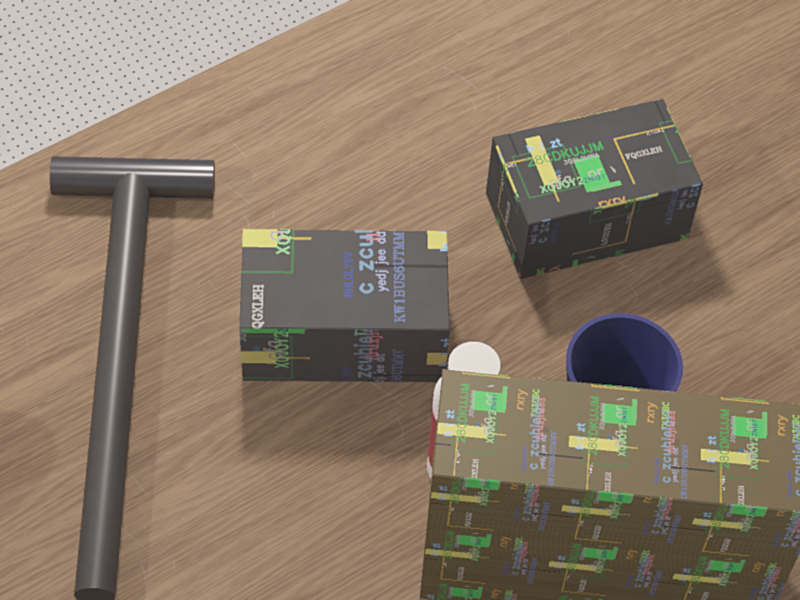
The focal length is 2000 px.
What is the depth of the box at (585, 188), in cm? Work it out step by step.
Physical size ≈ 14.0 cm
Edges: (493, 211), (693, 163)
Size in the image = sqrt((693 - 493)^2 + (211 - 163)^2) = 206 px
Distance = focal length * physical size / size in the image = 2000 * 14.0 / 206 = 135.9 cm
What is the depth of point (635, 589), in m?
1.183
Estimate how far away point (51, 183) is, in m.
1.355
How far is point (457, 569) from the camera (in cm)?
118.3
